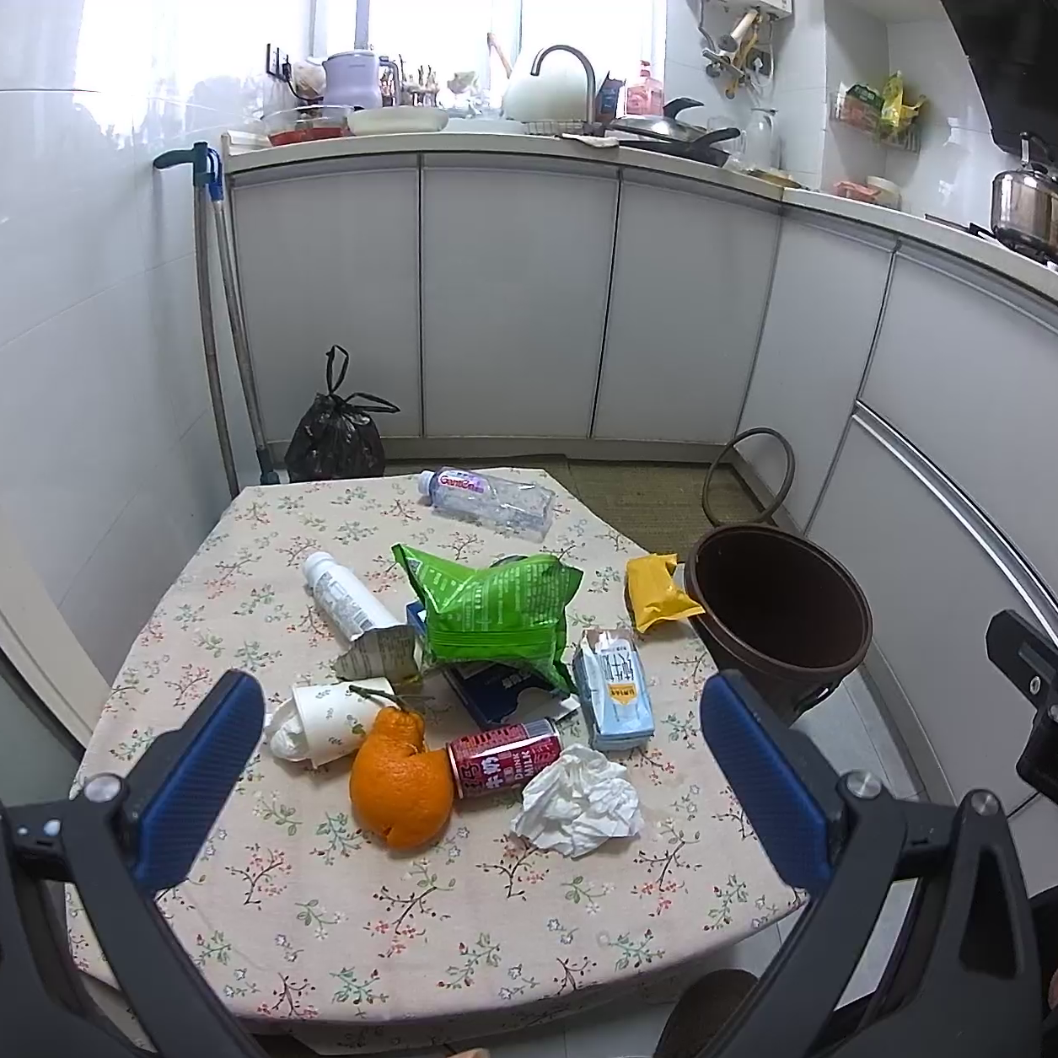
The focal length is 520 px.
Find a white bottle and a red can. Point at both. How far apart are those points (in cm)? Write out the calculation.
White bottle: at (500, 504), depth ≈ 69.2 cm
Red can: at (495, 759), depth ≈ 36.1 cm
Gap in the image plane ≈ 20.6 cm
Depth gap = 69.2 - 36.1 = 33.1 cm
Straight-line distance = sqrt(gap in the image plane^2 + depth gap^2) = sqrt(20.6^2 + 33.1^2) = 39.0 cm
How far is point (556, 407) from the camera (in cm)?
116.9
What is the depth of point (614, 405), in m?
1.170
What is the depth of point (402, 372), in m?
1.094
